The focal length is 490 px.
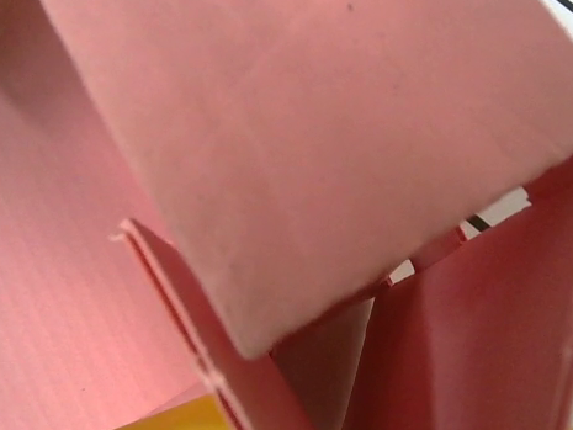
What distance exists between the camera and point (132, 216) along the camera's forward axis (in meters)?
0.139

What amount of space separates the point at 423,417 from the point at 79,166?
4.55 inches

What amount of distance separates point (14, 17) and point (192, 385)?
123 millimetres

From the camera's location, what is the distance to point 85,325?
0.129 metres

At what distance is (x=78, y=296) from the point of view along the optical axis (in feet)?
0.431

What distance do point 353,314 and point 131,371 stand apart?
60 millimetres

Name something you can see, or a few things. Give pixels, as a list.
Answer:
- box (302, 105)

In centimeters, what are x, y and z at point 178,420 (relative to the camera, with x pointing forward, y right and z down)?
(7.2, -1.6, 3.0)

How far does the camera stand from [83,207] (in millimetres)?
139

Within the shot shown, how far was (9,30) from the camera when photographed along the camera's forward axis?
154mm

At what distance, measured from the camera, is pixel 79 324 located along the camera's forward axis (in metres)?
0.129

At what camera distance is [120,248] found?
136 millimetres

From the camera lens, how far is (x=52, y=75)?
15.0cm

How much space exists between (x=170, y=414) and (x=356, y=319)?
0.071 metres

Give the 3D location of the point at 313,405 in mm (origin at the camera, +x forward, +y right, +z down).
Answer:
(129, 7, 51)
